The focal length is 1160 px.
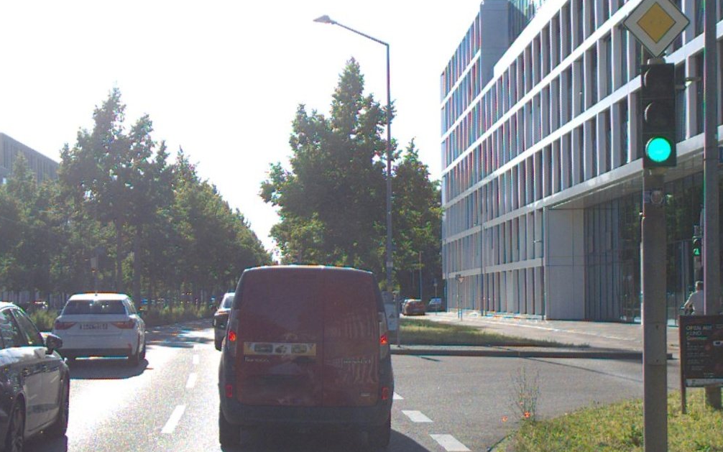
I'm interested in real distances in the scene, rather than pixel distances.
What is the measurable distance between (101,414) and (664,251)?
27352mm

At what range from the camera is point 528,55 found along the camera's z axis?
76518 mm

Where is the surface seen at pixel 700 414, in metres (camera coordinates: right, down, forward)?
(3.86, 2.04, 13.18)

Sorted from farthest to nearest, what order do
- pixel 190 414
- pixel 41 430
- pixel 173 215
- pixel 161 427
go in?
pixel 173 215, pixel 190 414, pixel 161 427, pixel 41 430

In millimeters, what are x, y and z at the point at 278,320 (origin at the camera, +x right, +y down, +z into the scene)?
(-786, 847, 10931)

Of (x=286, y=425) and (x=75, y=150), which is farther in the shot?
(x=75, y=150)

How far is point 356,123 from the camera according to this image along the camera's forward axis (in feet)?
180

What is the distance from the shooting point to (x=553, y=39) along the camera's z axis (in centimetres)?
6838

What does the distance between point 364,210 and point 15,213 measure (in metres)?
31.3

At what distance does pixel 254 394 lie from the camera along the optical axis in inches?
417

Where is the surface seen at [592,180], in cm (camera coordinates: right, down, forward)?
(1162, -220, 5863)

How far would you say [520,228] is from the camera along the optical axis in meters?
78.6

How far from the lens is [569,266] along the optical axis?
70.1 meters

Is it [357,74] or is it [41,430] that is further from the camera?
[357,74]

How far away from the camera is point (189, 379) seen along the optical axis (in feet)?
65.5

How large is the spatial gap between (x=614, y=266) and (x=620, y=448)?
61642 mm

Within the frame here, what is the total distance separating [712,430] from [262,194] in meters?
45.1

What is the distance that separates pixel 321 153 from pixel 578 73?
17.5 metres

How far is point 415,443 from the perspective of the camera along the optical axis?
476 inches

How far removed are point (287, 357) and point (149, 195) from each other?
4413 centimetres

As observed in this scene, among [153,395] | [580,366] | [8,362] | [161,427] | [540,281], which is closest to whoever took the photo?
[8,362]

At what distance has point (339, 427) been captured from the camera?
35.6 ft

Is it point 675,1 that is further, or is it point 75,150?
point 75,150
